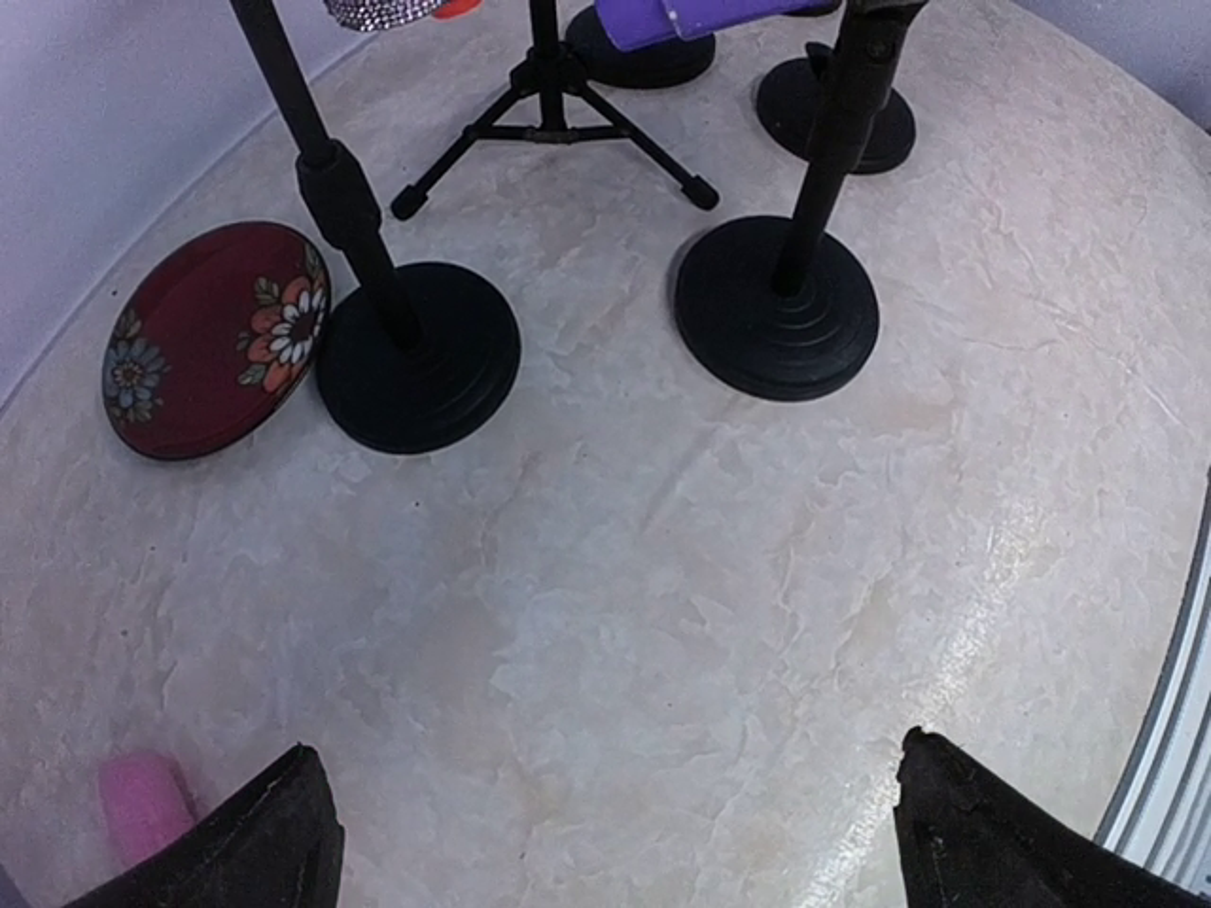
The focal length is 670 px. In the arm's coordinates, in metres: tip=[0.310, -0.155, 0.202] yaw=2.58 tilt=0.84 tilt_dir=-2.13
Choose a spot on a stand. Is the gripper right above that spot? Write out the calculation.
Stand: pixel (549, 74)
Spot straight below the gripper: (621, 740)
Error right in the picture ≈ -0.029 m
Error up in the picture ≈ 0.336 m
Picture right, in the arm's axes = (cos(yaw), sin(yaw)) = (cos(2.58), sin(2.58)) = (-0.846, 0.533)
Picture up, in the arm's axes = (-sin(yaw), cos(yaw)) = (-0.533, -0.846)
Move = error right × picture right + error up × picture up = -0.029 × (-0.846, 0.533) + 0.336 × (-0.533, -0.846) = (-0.155, -0.300) m
Goal = tip + move = (0.310, -0.155) + (-0.155, -0.300) = (0.155, -0.455) m
Distance to move = √((-0.155)² + (-0.300)²) = 0.338 m
Lined up (within 0.02 m)? 0.338 ≥ 0.02, so no
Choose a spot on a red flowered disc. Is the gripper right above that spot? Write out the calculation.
Red flowered disc: pixel (212, 345)
Spot straight below the gripper: (621, 740)
Error right in the picture ≈ -0.233 m
Error up in the picture ≈ 0.207 m
Picture right, in the arm's axes = (cos(yaw), sin(yaw)) = (cos(2.58), sin(2.58)) = (-0.846, 0.533)
Picture up, in the arm's axes = (-sin(yaw), cos(yaw)) = (-0.533, -0.846)
Move = error right × picture right + error up × picture up = -0.233 × (-0.846, 0.533) + 0.207 × (-0.533, -0.846) = (0.087, -0.299) m
Goal = tip + move = (0.310, -0.155) + (0.087, -0.299) = (0.397, -0.454) m
Distance to move = √(0.087² + (-0.299)²) = 0.311 m
Lined up (within 0.02 m)? 0.311 ≥ 0.02, so no
